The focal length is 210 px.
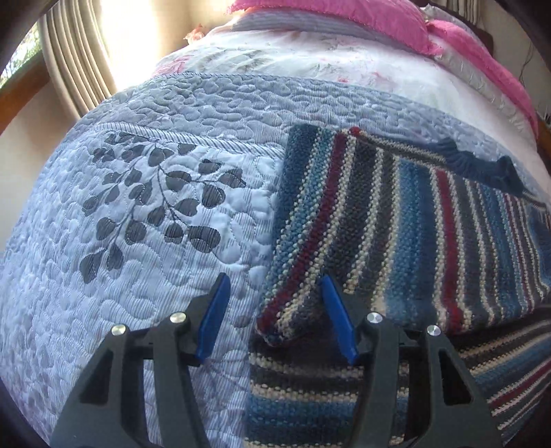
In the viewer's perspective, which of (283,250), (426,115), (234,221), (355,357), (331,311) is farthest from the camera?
(426,115)

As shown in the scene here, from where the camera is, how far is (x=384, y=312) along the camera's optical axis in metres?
0.109

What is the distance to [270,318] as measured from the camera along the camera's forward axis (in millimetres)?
112

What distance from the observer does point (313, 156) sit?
0.551 ft

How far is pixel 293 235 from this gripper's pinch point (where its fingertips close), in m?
0.032

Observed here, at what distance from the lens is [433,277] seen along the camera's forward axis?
0.115 meters

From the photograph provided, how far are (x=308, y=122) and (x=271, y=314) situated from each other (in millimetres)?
204

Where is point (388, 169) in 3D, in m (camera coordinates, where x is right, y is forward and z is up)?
(0.099, 0.162, 0.050)

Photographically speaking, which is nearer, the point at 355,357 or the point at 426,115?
the point at 355,357

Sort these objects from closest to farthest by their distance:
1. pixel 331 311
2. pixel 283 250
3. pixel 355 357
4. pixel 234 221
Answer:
pixel 355 357, pixel 331 311, pixel 283 250, pixel 234 221

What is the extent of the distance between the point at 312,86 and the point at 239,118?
116mm

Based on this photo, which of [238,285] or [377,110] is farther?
[377,110]

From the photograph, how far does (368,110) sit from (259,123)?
0.453 feet

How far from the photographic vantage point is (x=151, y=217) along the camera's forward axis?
0.482 ft

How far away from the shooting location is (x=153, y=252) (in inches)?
5.37

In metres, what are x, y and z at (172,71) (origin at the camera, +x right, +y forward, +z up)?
(-0.188, 0.270, 0.280)

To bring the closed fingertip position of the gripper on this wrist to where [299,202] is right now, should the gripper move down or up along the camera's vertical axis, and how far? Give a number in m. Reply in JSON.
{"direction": "up", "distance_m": 0.052}

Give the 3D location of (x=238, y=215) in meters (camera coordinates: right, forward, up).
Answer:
(-0.029, 0.165, 0.009)

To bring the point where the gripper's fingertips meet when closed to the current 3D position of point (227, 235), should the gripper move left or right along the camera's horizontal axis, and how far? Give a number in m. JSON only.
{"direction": "left", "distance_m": 0.036}

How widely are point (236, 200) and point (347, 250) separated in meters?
0.094

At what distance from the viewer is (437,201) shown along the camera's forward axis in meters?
0.143

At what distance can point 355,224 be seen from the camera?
0.465ft

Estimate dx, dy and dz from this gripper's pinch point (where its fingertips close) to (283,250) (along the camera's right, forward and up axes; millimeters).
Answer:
(5, 3, 20)

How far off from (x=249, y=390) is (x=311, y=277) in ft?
0.269

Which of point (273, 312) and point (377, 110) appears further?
point (377, 110)

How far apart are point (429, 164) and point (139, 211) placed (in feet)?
0.926

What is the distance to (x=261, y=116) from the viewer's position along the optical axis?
0.740 feet
